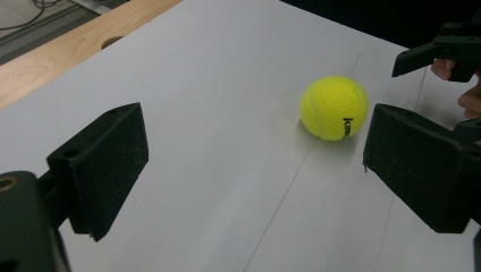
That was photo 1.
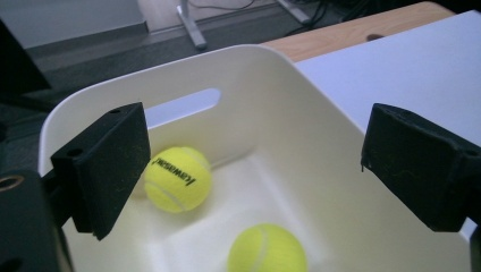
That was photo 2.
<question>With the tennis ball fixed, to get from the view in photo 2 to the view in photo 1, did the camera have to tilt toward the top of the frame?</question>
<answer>no</answer>
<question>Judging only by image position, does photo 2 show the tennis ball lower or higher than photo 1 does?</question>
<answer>lower</answer>
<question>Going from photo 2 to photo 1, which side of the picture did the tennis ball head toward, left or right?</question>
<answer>right</answer>
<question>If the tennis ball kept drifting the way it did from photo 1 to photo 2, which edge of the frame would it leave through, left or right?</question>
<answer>left</answer>
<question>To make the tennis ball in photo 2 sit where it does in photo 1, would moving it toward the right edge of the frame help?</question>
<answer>yes</answer>
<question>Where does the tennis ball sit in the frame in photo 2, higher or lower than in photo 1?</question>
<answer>lower</answer>
